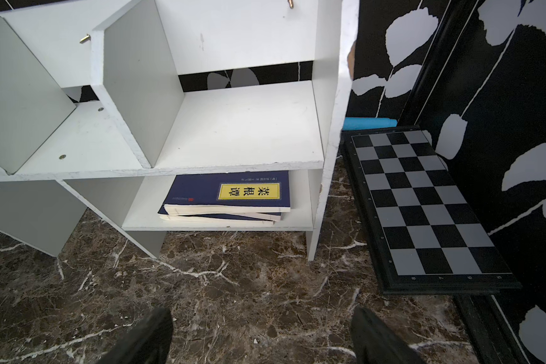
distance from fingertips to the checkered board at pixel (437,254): 38 cm
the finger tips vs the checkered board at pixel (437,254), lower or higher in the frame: lower
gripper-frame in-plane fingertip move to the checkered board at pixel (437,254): right by 29 cm, then down by 15 cm
